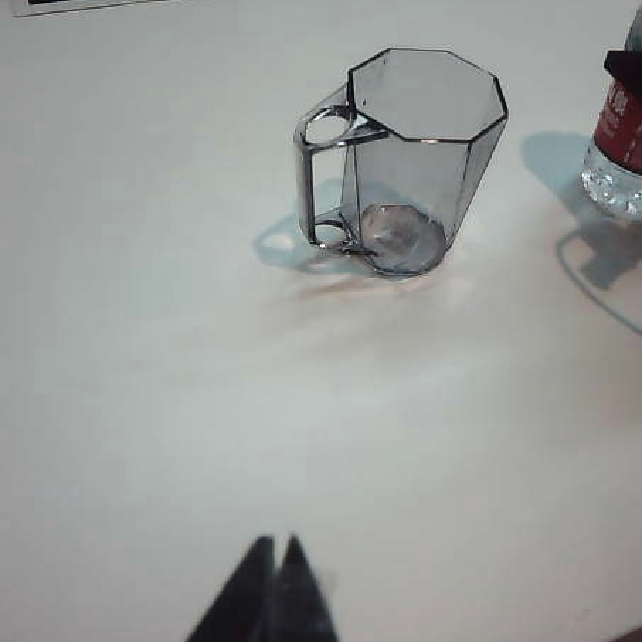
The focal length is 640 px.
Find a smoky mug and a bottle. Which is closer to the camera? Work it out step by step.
Smoky mug: at (421, 162), depth ≈ 30.8 cm
Bottle: at (634, 133), depth ≈ 37.3 cm
Comparison: 30.8 < 37.3
Answer: smoky mug
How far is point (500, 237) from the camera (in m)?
0.406
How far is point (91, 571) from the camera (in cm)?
26.6
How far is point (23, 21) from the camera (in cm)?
51.2
